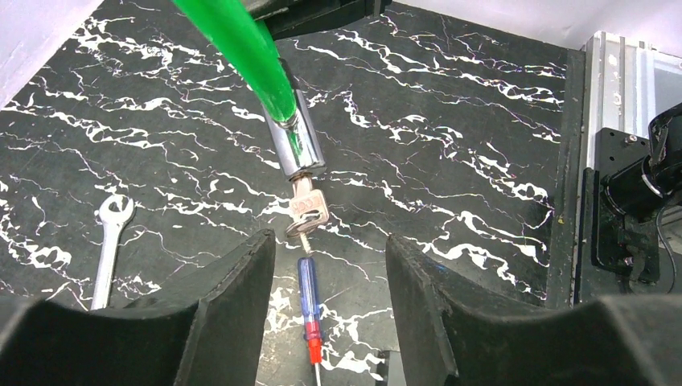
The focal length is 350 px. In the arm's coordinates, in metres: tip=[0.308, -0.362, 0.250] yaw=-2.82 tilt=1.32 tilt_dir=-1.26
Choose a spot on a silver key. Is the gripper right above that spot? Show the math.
Silver key: at (307, 211)
Spot straight below the gripper: (320, 307)
Gap right in the image ≈ -0.009 m
Gap up in the image ≈ 0.014 m
Image right, in the arm's axes = (cos(yaw), sin(yaw)) = (cos(-2.82), sin(-2.82)) = (-0.949, -0.316)
Image up, in the arm's axes = (-sin(yaw), cos(yaw)) = (0.316, -0.949)
Move = gap right × image right + gap up × image up = -0.009 × (-0.949, -0.316) + 0.014 × (0.316, -0.949) = (0.013, -0.010) m
Target = tip + move = (0.308, -0.362) + (0.013, -0.010) = (0.321, -0.372) m
Length of the move = √(0.013² + (-0.010)²) = 0.016 m
Lined up (within 0.02 m)? 0.016 < 0.02, so yes
